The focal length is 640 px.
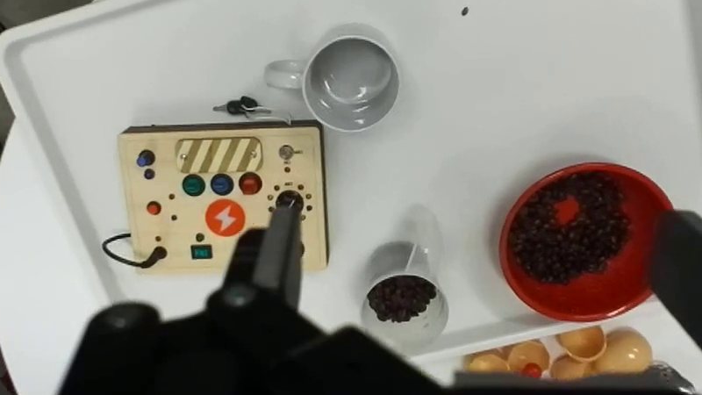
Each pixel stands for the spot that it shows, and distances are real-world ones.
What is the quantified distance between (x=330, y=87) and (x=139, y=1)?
194 millimetres

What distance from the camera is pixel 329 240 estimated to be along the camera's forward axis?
670 mm

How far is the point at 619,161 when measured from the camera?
0.634 metres

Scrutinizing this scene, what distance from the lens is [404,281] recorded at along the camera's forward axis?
65.0cm

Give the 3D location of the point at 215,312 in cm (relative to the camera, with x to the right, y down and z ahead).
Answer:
(-2.4, 2.0, 11.5)

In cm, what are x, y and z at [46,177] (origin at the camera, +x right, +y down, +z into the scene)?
(-30.6, -2.0, 64.9)

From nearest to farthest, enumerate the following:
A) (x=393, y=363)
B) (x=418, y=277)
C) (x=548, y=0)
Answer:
(x=393, y=363) → (x=548, y=0) → (x=418, y=277)

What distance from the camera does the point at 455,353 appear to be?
70.3cm

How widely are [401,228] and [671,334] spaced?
31.9 cm

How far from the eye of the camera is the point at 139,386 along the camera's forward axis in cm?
9.5

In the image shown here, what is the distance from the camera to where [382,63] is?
1.983 ft

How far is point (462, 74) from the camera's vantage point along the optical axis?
61.2 cm

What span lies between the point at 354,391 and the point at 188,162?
0.563 meters

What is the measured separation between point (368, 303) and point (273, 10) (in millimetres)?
315

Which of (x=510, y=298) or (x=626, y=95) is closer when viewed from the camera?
(x=626, y=95)

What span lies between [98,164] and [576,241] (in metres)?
0.490

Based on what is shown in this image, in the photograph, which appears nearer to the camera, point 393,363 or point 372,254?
point 393,363

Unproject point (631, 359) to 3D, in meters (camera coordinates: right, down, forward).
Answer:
(0.296, 0.171, 0.693)

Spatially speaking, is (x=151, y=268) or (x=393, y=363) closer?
(x=393, y=363)

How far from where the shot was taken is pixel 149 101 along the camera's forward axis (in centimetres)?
63.7

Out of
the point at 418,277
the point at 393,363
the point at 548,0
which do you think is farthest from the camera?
the point at 418,277

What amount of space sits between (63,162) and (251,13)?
25.1cm

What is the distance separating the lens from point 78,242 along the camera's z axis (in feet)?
2.204
